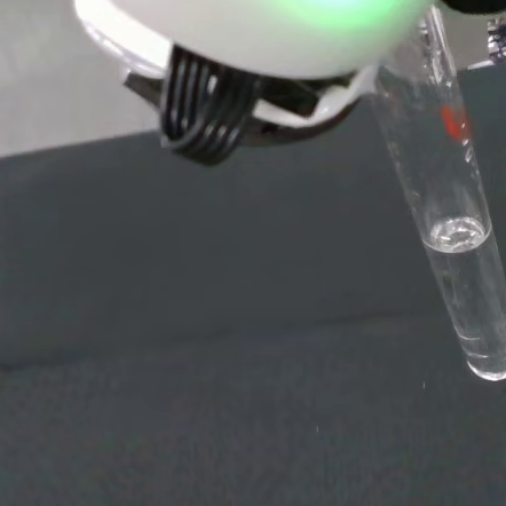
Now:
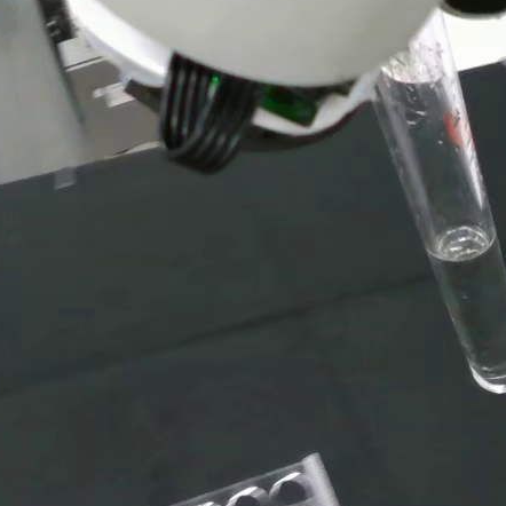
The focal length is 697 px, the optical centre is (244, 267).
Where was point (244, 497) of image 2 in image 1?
out of view
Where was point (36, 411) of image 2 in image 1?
[443, 345]
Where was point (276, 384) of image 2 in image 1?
out of view
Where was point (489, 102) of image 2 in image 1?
out of view
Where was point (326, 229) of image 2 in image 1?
out of view
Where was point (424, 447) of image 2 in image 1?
out of view
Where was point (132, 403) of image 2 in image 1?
out of view
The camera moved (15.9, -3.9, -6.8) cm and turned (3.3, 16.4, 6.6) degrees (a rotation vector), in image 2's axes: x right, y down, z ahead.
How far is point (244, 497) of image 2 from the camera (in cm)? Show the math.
In image 1: out of view, so can't triangulate
Estimated depth ≈ 40.3 cm
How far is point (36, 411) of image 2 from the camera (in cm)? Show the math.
In image 1: (443, 345)
Lens distortion: small
Without the rotation = (443, 345) rotated by (-3.3, -16.4, -6.6) degrees = (249, 371)
Shift in x = 249 - 36 = 213 px
Pixels from centre = 249 - 244 = 5 px
Depth = (focal length × move right - pixels from centre × move ahead) / shift = (697 × 15.9 - 5 × (-6.8)) / 213 = (11082.3 - (-34)) / 213 = 11116.3 / 213 = 52.2 cm
